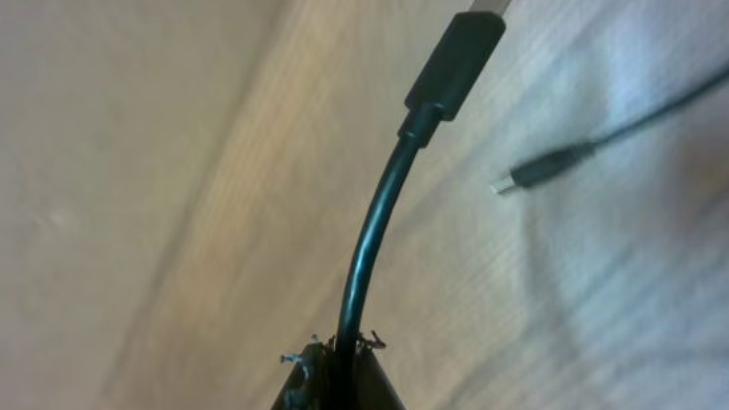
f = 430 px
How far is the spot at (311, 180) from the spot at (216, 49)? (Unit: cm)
Around 11.2cm
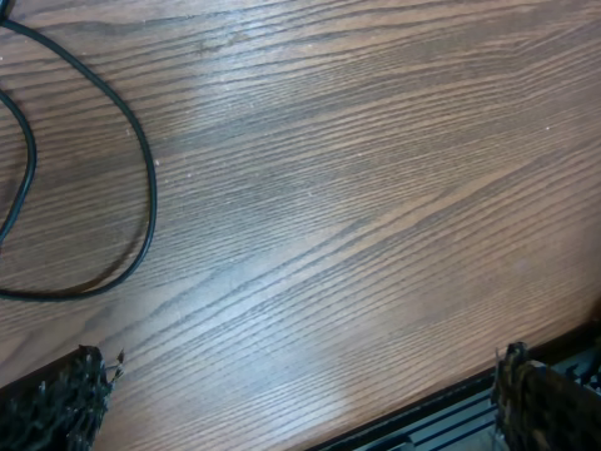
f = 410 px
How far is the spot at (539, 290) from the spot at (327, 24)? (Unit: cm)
Around 30.8cm
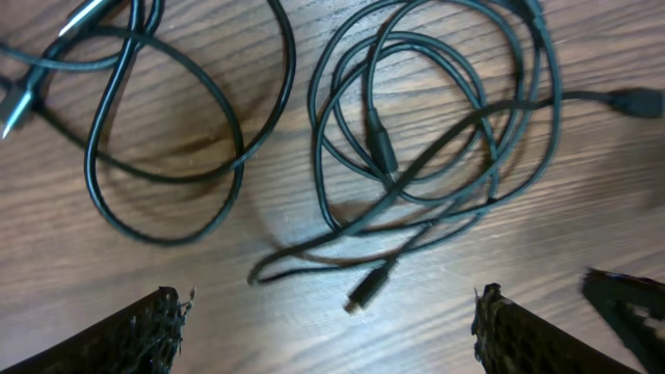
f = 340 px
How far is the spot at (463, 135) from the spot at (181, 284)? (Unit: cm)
Around 20.4cm
